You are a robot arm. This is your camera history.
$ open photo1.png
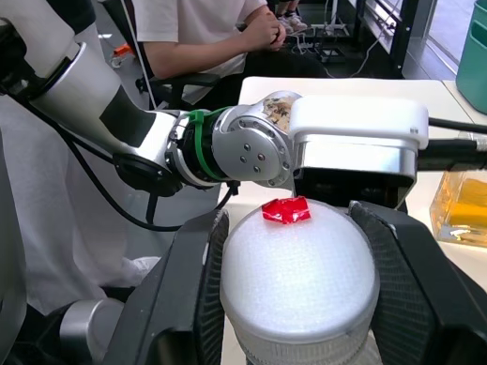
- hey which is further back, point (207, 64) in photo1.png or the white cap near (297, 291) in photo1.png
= point (207, 64) in photo1.png
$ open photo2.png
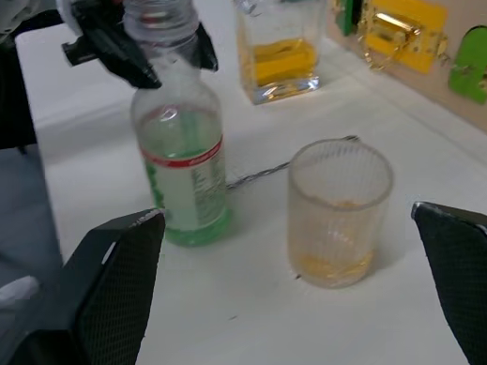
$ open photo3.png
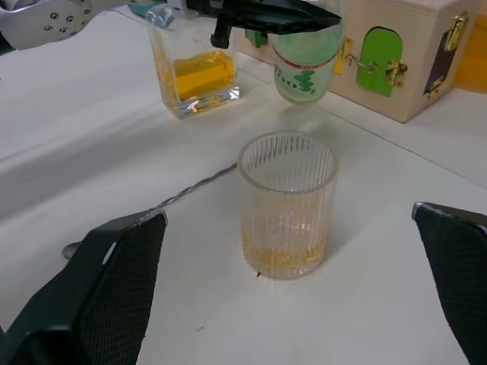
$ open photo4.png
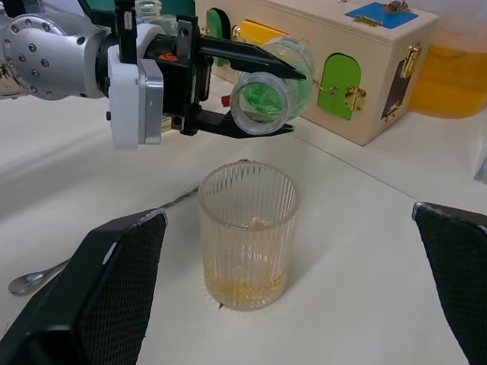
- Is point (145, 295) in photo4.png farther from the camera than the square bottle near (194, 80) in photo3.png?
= No.
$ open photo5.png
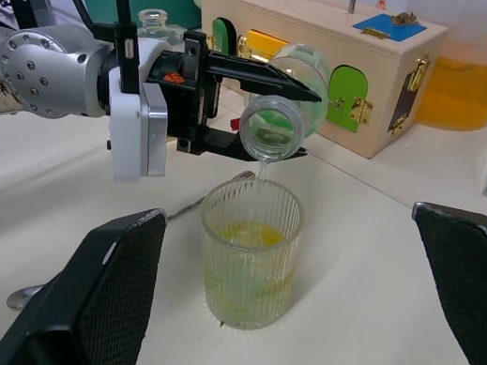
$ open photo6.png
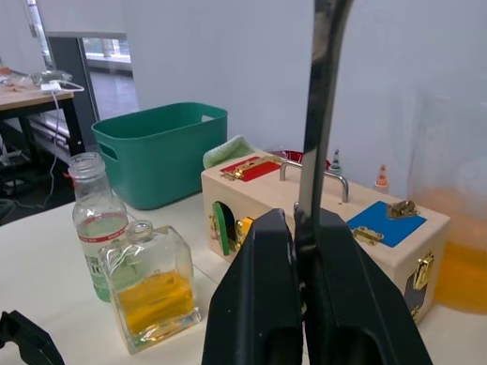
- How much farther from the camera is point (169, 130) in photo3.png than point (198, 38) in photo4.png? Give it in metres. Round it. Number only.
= 0.19
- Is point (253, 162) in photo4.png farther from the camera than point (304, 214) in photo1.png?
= Yes.
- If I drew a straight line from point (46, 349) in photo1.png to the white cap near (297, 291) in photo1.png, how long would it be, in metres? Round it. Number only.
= 0.42
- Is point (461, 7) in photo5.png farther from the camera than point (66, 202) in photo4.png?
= Yes.
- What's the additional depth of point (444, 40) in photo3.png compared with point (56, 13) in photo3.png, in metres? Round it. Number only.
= 0.11
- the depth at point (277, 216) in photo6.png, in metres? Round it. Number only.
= 0.08
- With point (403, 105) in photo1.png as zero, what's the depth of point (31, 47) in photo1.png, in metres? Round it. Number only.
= 0.13
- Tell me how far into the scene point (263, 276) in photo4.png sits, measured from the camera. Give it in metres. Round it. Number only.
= 0.25
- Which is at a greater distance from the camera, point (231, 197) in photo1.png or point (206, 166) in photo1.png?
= point (231, 197) in photo1.png
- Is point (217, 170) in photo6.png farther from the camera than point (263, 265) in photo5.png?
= Yes.
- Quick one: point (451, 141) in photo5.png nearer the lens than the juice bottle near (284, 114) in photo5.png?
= No.
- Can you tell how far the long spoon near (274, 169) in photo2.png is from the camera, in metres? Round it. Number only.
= 0.37
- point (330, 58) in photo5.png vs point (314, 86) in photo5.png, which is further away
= point (330, 58) in photo5.png
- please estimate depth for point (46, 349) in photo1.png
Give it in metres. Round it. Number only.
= 0.40
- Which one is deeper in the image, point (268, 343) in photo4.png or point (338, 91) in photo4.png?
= point (338, 91) in photo4.png
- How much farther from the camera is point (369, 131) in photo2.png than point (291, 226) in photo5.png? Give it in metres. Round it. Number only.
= 0.16
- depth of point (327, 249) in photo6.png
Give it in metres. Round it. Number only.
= 0.07
